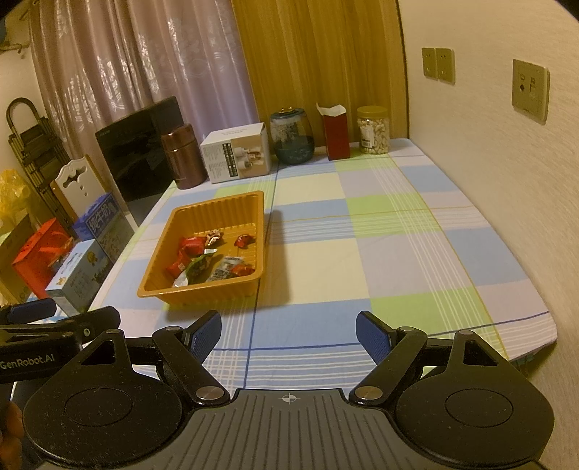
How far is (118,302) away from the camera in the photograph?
467mm

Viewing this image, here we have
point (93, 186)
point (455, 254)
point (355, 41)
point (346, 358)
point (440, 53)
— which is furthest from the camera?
point (93, 186)

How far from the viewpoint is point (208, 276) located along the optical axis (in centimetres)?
48.0

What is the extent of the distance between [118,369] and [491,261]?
508 mm

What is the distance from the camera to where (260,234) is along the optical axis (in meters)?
0.449

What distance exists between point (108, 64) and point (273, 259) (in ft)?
6.199

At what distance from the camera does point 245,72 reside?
134.5 cm

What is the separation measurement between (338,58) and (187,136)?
527 millimetres

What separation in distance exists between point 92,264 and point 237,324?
798 mm

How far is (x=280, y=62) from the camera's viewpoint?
0.688 m

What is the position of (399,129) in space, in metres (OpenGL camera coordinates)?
(0.386, 0.419, -0.815)

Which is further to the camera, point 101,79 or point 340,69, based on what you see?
point 101,79

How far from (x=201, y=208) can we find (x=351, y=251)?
33.4cm

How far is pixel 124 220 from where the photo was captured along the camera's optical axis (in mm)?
1061

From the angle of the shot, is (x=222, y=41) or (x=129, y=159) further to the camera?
(x=222, y=41)

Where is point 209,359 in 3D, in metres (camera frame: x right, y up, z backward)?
(-0.110, -0.154, -0.351)

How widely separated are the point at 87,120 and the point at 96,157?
12.88 inches

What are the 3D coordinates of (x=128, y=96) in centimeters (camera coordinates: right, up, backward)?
(-107.6, 103.9, -137.9)

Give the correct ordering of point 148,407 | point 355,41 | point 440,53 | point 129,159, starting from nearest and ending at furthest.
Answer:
point 148,407 → point 440,53 → point 355,41 → point 129,159

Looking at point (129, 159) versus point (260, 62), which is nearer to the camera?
point (260, 62)

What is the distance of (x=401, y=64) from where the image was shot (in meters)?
0.660

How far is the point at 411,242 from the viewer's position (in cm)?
45.2

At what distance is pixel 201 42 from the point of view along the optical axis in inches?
48.56
